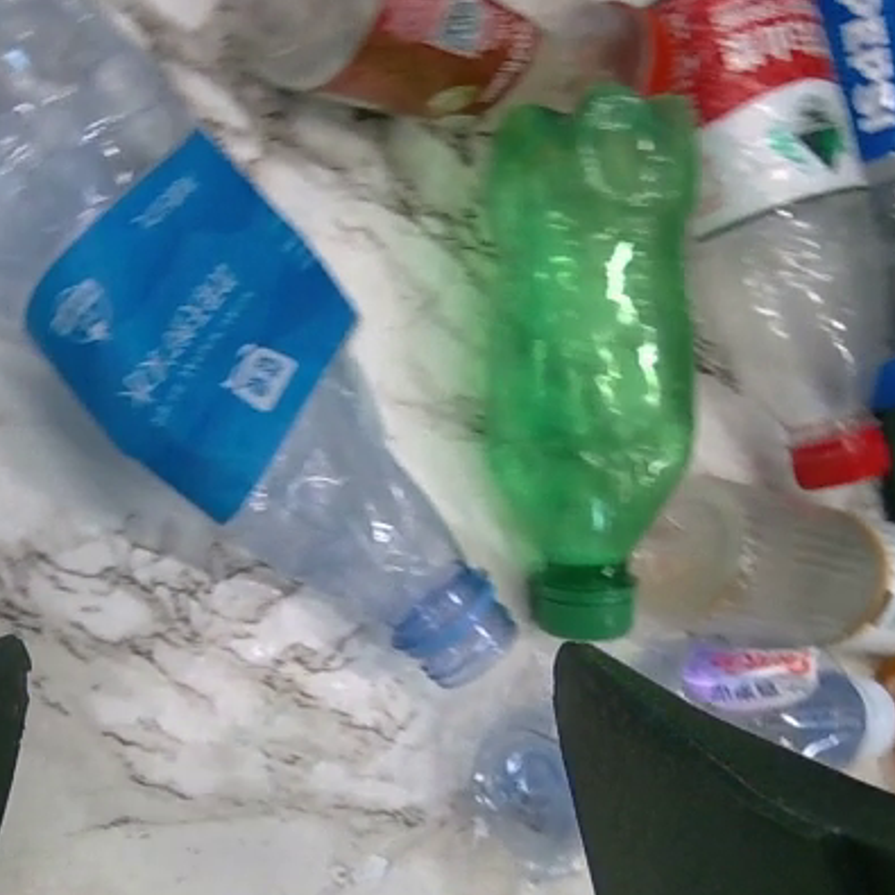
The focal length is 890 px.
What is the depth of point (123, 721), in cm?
22.5
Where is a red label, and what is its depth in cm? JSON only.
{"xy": [440, 53], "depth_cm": 23.0}
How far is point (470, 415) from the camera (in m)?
0.29
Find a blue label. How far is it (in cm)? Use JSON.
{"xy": [193, 322], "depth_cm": 20.0}
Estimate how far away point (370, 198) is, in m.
0.28
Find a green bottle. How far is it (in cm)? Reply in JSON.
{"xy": [590, 189], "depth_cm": 24.1}
